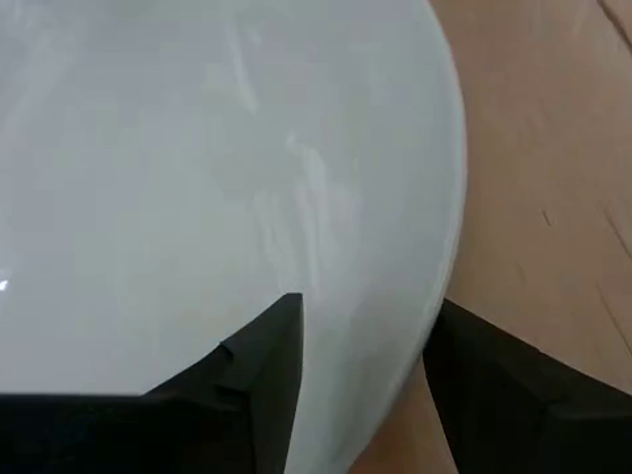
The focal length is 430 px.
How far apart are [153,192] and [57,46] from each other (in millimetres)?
94

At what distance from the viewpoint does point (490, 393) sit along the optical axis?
0.224 ft

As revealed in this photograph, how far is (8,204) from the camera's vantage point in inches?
7.03

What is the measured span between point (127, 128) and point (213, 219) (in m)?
0.060

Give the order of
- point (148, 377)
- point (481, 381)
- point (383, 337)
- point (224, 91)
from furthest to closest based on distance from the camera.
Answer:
1. point (224, 91)
2. point (148, 377)
3. point (383, 337)
4. point (481, 381)

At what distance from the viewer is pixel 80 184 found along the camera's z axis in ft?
0.557

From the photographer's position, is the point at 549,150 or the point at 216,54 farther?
the point at 216,54

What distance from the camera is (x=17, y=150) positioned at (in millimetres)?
185

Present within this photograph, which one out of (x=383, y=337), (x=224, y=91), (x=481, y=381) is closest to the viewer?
(x=481, y=381)

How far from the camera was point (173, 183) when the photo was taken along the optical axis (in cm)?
15.6

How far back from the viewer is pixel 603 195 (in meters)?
0.114

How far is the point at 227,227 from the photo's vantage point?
0.475ft

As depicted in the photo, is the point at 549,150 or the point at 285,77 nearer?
the point at 549,150

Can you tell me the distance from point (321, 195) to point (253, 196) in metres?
0.025

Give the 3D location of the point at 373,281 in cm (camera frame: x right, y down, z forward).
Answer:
(1.6, 1.2, 11.9)

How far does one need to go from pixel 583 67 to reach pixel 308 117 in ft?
0.275

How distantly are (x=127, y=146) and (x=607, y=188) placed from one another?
0.537ft

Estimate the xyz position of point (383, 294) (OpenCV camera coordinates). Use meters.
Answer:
(0.018, 0.016, 0.116)

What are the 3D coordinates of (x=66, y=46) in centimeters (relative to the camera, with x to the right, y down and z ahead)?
(-11.2, -8.5, 18.9)

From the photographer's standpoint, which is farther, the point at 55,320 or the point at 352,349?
the point at 55,320

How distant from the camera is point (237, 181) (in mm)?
148

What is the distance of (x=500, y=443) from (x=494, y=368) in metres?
0.011

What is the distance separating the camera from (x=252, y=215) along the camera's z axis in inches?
5.63
